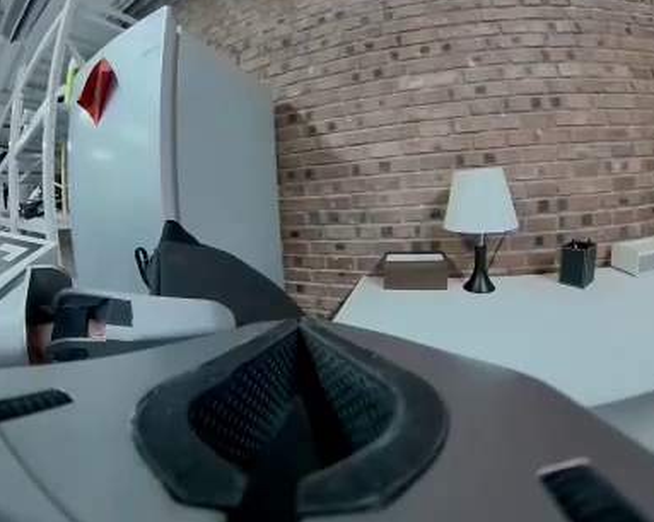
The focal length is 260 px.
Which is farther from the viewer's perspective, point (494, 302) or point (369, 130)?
point (369, 130)

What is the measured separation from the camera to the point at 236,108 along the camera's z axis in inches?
25.67

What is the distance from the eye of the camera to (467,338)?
56.2cm

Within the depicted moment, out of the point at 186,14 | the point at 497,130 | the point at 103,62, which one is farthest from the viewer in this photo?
the point at 186,14

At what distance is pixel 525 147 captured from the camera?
2.361 ft

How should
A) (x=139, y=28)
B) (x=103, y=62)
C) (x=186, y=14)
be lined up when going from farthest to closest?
(x=186, y=14) → (x=103, y=62) → (x=139, y=28)

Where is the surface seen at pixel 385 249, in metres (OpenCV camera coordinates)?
(0.216, -0.037, 0.968)

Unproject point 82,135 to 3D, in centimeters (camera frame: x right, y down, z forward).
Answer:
(-71.2, -32.2, 49.5)

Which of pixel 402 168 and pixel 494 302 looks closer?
pixel 494 302

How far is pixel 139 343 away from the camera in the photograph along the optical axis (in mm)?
116

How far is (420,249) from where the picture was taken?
0.93m

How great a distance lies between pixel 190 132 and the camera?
0.50 meters

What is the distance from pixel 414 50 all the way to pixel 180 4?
1.48 metres

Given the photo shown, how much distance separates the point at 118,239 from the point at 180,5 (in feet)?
5.18

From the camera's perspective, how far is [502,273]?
862mm

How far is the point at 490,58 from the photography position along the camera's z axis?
2.143ft

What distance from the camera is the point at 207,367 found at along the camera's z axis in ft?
0.24

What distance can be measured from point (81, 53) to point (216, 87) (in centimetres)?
94.7

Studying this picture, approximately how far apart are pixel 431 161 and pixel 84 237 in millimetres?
1159

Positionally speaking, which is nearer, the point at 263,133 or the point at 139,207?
the point at 139,207

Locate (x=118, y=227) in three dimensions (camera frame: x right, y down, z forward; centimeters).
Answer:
(-50.4, -5.5, 51.2)

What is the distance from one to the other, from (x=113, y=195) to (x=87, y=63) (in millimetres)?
476

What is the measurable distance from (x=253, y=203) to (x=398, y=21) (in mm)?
890
